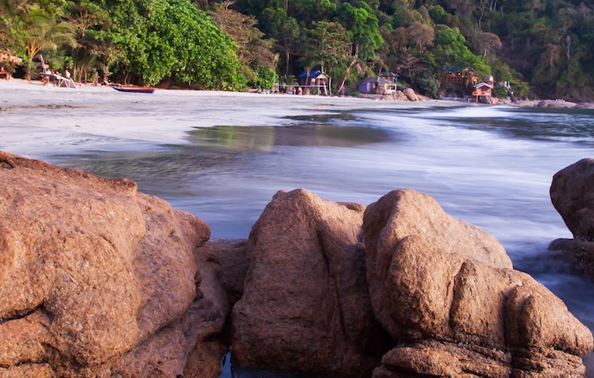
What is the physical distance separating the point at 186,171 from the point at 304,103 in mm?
28595

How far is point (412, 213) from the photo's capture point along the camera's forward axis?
275 centimetres

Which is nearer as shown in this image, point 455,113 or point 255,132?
point 255,132

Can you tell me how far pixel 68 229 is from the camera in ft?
6.78

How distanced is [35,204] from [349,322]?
1465 millimetres

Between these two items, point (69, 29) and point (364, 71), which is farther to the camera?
point (364, 71)

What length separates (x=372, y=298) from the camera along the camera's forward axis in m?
2.47

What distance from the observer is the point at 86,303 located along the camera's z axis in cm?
191

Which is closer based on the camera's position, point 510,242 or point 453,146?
point 510,242

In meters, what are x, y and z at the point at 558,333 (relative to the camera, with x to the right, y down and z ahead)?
(1.03, 0.57, 2.13)

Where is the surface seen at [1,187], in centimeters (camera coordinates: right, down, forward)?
(-117, 0, 216)

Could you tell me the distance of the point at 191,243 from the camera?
3.13 meters

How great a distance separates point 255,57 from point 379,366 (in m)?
44.9

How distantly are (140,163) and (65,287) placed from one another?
6.02 meters

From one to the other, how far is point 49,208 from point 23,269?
1.10 ft

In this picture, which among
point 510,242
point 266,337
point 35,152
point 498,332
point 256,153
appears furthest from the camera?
point 256,153

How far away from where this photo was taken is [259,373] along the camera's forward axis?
2508 millimetres

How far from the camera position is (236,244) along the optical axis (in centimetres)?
341

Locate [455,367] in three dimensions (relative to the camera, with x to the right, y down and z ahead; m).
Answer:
(0.60, 0.67, 2.04)

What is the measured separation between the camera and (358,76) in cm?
6408

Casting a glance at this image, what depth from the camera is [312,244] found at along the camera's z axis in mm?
2861

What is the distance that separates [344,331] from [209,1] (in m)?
62.0

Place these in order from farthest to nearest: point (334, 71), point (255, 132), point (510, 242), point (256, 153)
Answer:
point (334, 71) > point (255, 132) > point (256, 153) > point (510, 242)
